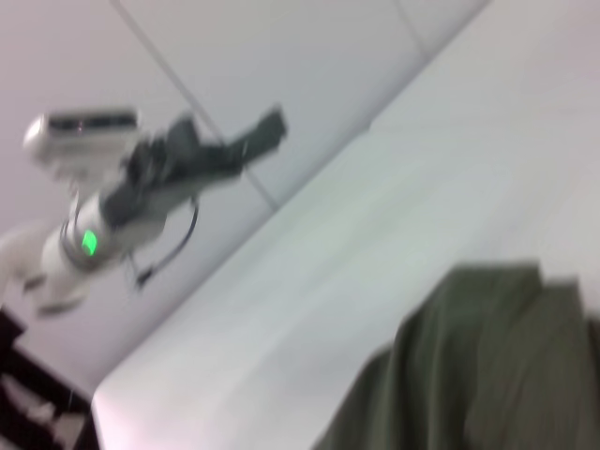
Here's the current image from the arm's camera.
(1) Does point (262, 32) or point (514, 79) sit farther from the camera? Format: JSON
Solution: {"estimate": "point (262, 32)"}
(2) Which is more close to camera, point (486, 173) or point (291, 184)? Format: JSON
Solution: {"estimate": "point (486, 173)"}
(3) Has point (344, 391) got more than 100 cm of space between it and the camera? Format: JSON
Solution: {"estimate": false}
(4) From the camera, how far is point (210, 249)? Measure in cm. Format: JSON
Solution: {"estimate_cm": 93.8}
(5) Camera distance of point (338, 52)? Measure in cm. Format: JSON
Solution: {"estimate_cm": 97.4}
